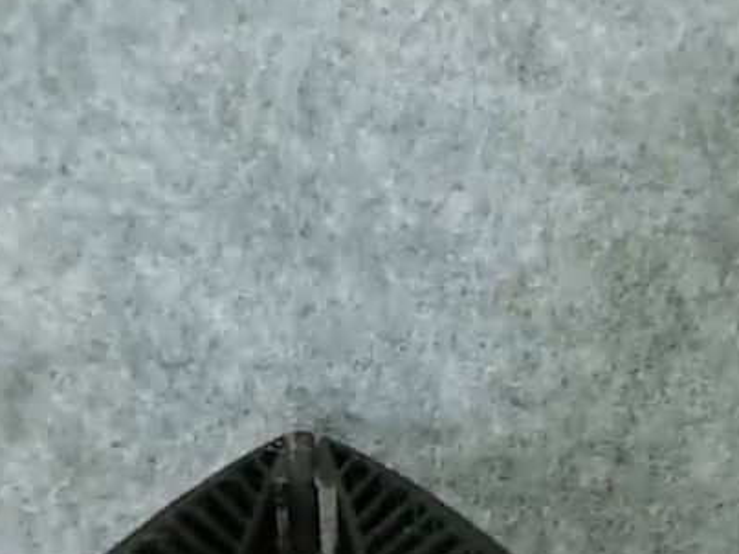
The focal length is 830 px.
Q: depth of the surface at 195,199
Roughly is fine. Use a full sentence.
A: The range from the camera to the surface at 195,199 is 13 centimetres.
Q: Where along the depth axis is the surface at 182,446, counting from the camera? Roughly is fine. Use a full sentence.
A: The distance from the camera to the surface at 182,446 is 12 centimetres.
Q: I'm checking: the surface at 485,509 further than 6 centimetres from the camera? Return a boolean.
A: true
Q: distance from camera to the surface at 52,99? Roughly is fine. Use a full sentence.
A: Judging by eye, the surface at 52,99 is 13 centimetres from the camera.
Q: Distance of the surface at 475,235 from the lens? Roughly is fine. Use a full sentence.
A: The z-distance from the camera to the surface at 475,235 is 13 centimetres.
